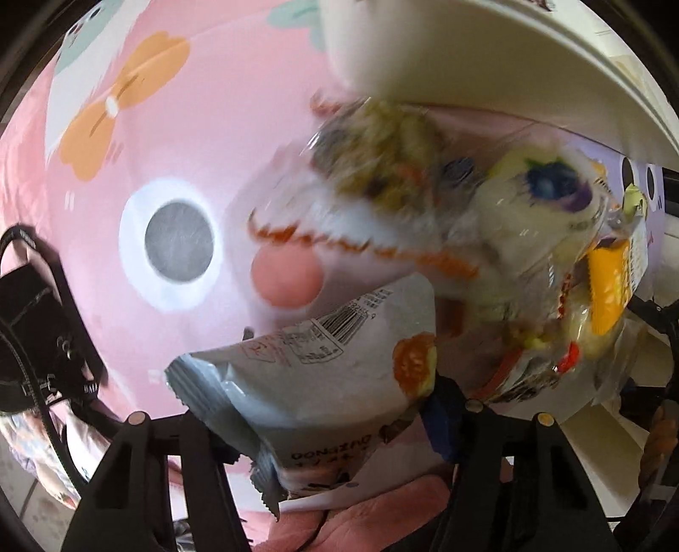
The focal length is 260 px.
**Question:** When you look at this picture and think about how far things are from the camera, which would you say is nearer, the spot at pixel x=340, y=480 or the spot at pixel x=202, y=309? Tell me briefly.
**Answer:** the spot at pixel x=340, y=480

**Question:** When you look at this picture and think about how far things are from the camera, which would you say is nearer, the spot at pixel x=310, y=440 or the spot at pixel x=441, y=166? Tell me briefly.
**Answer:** the spot at pixel x=310, y=440

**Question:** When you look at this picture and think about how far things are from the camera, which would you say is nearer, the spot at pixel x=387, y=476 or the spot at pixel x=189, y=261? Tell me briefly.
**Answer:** the spot at pixel x=189, y=261

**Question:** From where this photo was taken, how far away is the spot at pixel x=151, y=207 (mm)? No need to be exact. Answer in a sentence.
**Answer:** The camera is 94 millimeters from the spot at pixel x=151, y=207.

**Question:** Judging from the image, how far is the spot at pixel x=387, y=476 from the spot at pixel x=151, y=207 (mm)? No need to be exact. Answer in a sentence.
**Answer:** That's roughly 245 millimeters.

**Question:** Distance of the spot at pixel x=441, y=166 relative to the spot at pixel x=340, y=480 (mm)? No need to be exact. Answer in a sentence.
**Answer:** My estimate is 133 millimeters.

